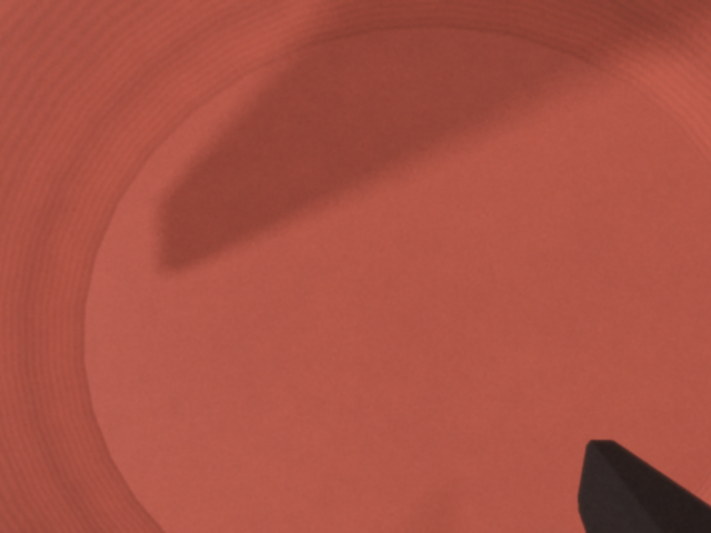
**Question:** How far does the plate at 319,259 lie from the point of view of this shot? [mm] No need to be exact.
**Answer:** approximately 135 mm

**Question:** How far does point 389,81 lie from the point of view of this shot? [mm] No need to be exact.
**Answer:** approximately 125 mm

**Question:** How far does point 300,187 lie from the point of view of this shot? [mm] No need to be exact.
**Answer:** approximately 130 mm

**Question:** How far does point 183,209 lie from the point of view of this shot? [mm] No need to be exact.
**Answer:** approximately 131 mm

**Question:** How far does point 184,156 lie from the point of view of this shot? [mm] No need to be exact.
**Answer:** approximately 128 mm

**Question:** How far does point 141,250 lie from the point of view of this shot? [mm] No need to be exact.
**Answer:** approximately 134 mm

